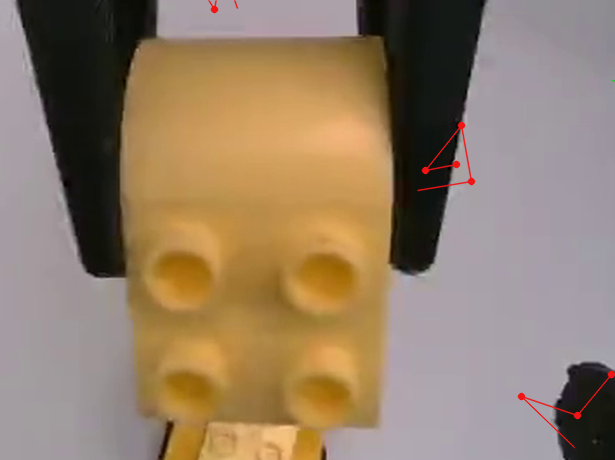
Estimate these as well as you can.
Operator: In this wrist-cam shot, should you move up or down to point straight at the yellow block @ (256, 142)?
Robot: Up
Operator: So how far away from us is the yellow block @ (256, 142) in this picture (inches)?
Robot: 3.0 inches
